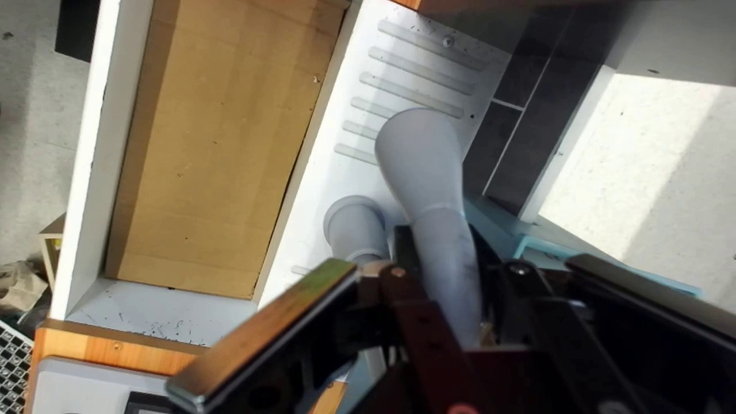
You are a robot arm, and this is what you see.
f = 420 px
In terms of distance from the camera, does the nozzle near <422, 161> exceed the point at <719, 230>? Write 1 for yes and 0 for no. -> 0
